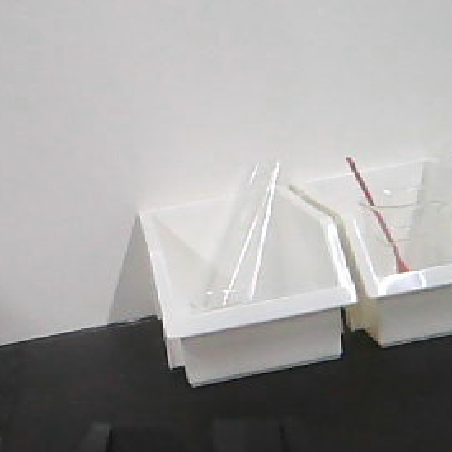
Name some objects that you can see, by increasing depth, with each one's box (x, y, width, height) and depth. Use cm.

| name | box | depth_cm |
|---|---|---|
| white plastic bin | [140, 188, 216, 198] | 72.0 |
| clear glass tube | [200, 163, 80, 147] | 82.5 |

